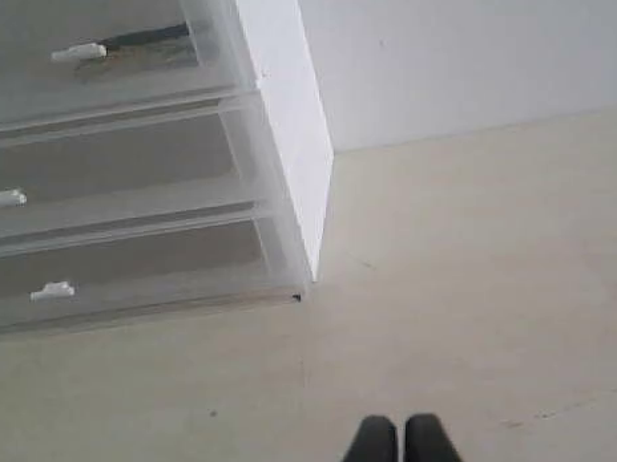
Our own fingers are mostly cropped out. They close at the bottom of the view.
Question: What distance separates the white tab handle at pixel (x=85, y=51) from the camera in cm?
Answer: 38.5

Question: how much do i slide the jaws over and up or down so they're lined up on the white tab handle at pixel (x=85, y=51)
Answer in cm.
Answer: left by 18.3 / up by 6.6

